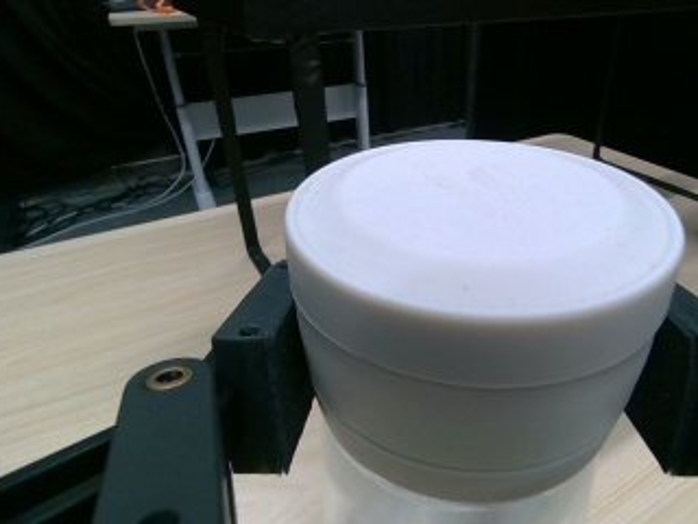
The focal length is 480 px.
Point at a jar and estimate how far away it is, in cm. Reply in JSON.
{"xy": [483, 317], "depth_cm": 5.6}
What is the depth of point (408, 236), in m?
0.068
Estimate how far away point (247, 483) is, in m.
0.241
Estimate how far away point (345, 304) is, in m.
0.061
